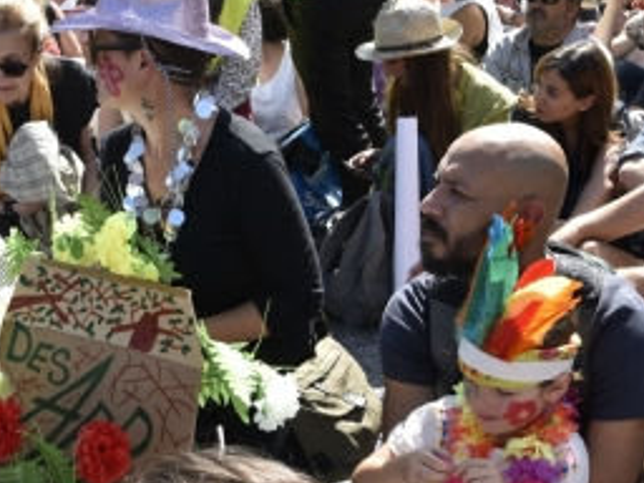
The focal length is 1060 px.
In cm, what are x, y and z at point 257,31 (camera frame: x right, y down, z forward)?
(-28, -89, 453)

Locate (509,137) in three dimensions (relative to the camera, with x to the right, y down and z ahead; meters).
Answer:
(0.42, -0.23, 2.42)

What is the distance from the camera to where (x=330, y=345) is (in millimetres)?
3136

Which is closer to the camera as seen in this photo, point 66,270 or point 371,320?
point 66,270

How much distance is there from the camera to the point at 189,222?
108 inches

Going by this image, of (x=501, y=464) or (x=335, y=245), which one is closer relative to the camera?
(x=501, y=464)

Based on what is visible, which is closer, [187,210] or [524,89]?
[187,210]

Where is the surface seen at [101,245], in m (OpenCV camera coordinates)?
(-0.49, 0.01, 2.33)

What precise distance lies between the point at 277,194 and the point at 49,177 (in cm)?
125

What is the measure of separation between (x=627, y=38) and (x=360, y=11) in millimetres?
1663

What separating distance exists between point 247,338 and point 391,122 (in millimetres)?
2130

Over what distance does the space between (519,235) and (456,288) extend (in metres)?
0.29

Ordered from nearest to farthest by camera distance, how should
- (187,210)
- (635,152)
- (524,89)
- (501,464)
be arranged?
1. (501,464)
2. (187,210)
3. (635,152)
4. (524,89)

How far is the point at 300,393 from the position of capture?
2841 mm

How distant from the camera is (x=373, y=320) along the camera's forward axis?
177 inches

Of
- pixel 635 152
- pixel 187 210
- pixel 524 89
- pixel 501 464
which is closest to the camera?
pixel 501 464

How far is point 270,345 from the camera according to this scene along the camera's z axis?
2879 millimetres

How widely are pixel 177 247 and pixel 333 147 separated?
2.66 metres

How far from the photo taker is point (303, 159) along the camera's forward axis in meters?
5.36

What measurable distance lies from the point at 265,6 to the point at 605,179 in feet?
7.47

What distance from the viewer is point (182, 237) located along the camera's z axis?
2743 mm

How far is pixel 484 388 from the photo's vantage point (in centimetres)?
212

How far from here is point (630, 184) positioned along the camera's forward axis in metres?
3.95
